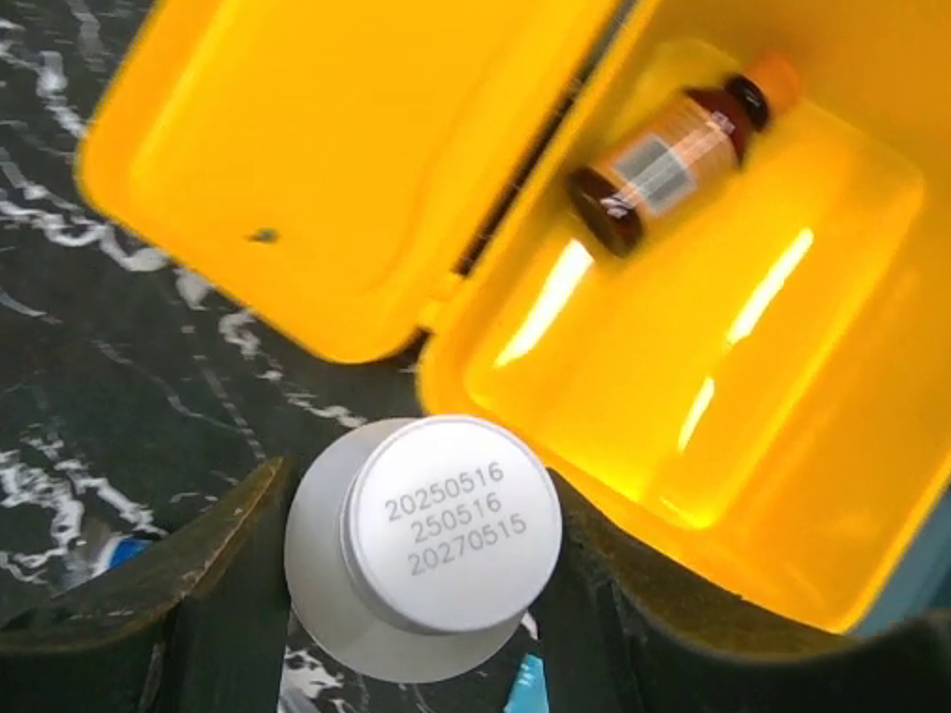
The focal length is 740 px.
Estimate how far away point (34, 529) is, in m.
0.38
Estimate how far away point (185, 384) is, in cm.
36.9
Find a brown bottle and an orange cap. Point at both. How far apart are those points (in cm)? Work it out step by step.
Brown bottle: at (698, 136), depth ≈ 29.9 cm
Orange cap: at (769, 70), depth ≈ 30.4 cm
Difference in the image plane ≈ 4.4 cm
Depth difference = 30.4 - 29.9 = 0.5 cm
Total distance = √(difference in the image plane² + depth difference²) = √(4.4² + 0.5²) = 4.4 cm
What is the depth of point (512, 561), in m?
0.10
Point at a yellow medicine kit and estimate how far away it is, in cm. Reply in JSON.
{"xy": [331, 108], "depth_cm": 28.3}
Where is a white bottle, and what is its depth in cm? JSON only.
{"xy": [423, 540], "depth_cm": 9.4}
